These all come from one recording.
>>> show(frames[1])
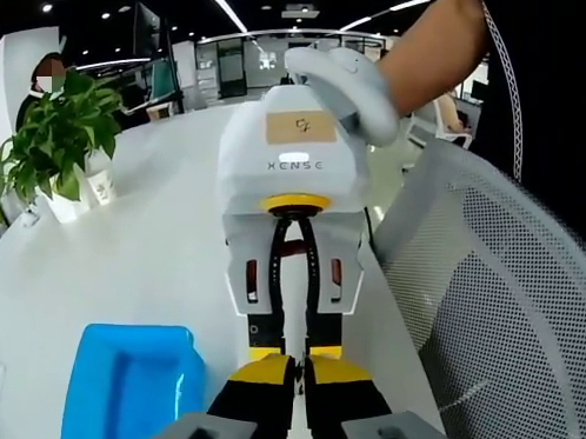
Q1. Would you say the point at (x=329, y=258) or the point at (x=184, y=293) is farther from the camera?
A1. The point at (x=184, y=293)

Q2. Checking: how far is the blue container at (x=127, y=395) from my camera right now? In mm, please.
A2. Approx. 148mm

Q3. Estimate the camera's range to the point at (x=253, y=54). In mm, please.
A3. Approx. 4634mm

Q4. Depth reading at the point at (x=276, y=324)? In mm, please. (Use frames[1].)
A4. Approx. 141mm

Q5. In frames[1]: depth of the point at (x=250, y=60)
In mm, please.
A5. Approx. 4710mm

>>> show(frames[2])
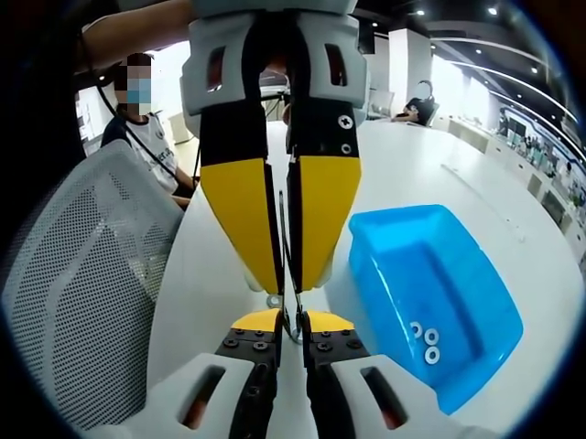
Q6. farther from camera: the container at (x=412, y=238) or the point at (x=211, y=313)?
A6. The container at (x=412, y=238)

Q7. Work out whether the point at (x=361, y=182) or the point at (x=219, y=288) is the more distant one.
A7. The point at (x=361, y=182)

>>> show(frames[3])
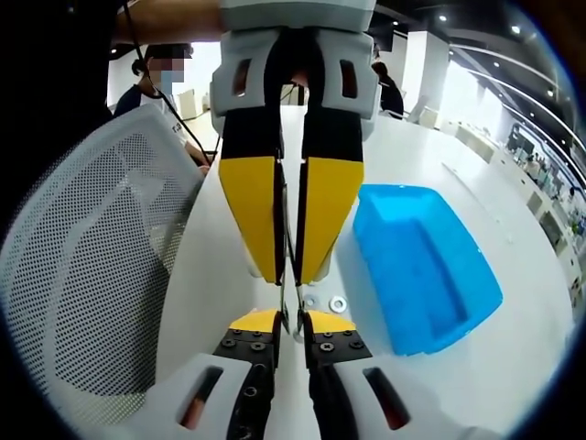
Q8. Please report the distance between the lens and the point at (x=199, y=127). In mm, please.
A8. Approx. 2725mm

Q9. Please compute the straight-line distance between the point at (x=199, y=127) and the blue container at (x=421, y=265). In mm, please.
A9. Approx. 3534mm

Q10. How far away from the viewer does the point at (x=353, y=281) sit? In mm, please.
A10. Approx. 171mm

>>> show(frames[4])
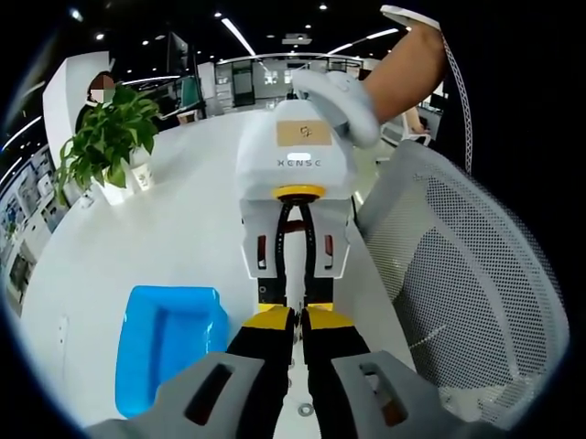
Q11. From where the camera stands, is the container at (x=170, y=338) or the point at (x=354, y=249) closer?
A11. The container at (x=170, y=338)

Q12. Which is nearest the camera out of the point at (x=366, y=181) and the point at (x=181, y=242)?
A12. The point at (x=181, y=242)

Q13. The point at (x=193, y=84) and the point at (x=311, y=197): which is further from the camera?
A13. The point at (x=193, y=84)

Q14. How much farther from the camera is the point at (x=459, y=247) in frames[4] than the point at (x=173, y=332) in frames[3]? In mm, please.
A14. 52mm

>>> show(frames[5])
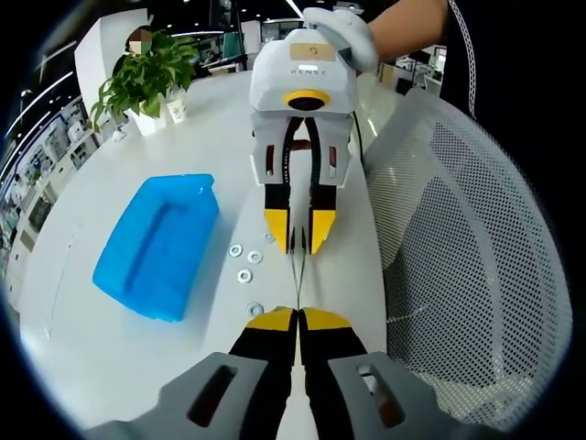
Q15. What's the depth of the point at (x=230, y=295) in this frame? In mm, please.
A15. Approx. 172mm

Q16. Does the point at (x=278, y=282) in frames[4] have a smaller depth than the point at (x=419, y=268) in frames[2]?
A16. Yes

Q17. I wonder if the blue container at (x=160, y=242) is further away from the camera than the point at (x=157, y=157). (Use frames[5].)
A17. No

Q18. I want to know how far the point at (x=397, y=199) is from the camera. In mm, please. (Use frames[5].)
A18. Approx. 247mm

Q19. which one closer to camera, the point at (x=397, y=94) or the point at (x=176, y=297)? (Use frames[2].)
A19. The point at (x=176, y=297)

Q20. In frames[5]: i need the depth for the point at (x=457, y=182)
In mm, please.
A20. Approx. 162mm

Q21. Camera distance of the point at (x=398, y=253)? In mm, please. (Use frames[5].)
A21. Approx. 213mm

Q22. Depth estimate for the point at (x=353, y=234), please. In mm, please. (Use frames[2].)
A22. Approx. 149mm

